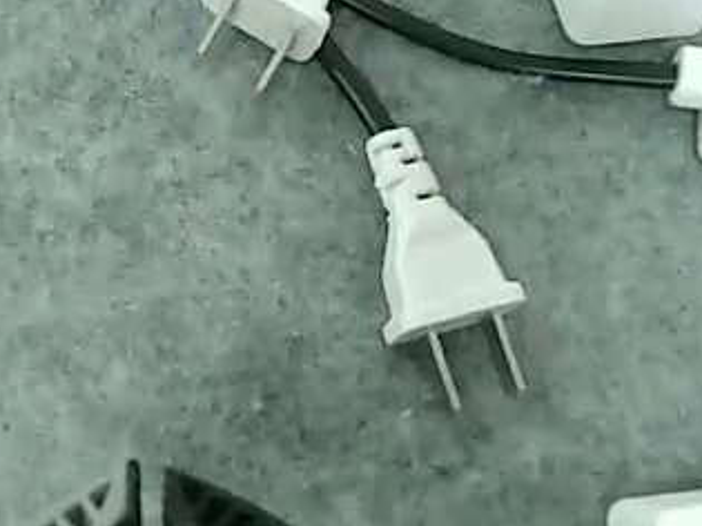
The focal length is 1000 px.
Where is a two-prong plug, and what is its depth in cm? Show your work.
Location: (444, 281)
Edges: (384, 272), (498, 261)
Size in pixels = sqrt((498 - 384)^2 + (272 - 261)^2) = 115 px
Real size ≈ 2.0 cm
Depth = focal length * real size / size in pixels = 1000 * 2.0 / 115 = 17.4 cm
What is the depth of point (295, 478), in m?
0.178
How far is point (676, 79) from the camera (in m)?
0.196
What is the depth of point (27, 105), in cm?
19.1
